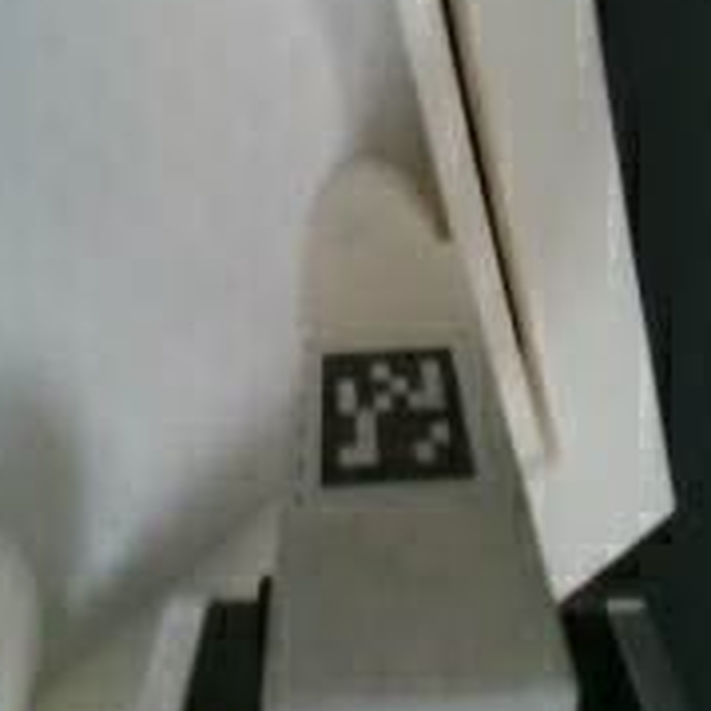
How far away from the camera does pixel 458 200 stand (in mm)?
120

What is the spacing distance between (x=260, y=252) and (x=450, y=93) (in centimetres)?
5.4

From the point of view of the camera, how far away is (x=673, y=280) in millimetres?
154

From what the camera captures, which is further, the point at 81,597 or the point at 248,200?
the point at 81,597

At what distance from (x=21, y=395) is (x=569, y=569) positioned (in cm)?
13.1

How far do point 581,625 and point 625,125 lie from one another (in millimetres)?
86

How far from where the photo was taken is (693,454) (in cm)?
16.6

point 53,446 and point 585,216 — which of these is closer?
point 585,216

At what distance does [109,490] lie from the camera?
0.530 feet

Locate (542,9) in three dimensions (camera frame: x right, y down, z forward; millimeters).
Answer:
(33, -35, 111)

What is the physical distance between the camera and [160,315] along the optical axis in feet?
0.49

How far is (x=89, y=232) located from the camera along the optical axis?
5.71 inches

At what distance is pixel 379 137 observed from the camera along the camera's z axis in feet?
0.47

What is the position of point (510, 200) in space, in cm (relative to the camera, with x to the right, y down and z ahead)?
(3.0, -1.7, 11.9)

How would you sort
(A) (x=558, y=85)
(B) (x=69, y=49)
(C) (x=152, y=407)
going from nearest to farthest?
(A) (x=558, y=85) < (B) (x=69, y=49) < (C) (x=152, y=407)

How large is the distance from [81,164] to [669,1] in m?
0.13

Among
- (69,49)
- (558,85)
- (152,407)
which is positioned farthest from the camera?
(152,407)

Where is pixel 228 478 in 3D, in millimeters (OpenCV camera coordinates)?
(-33, 18, 162)

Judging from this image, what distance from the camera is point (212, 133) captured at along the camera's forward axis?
141 millimetres

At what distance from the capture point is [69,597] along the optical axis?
168 millimetres

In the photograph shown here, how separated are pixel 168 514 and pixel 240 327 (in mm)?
36

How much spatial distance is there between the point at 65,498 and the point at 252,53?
81 millimetres
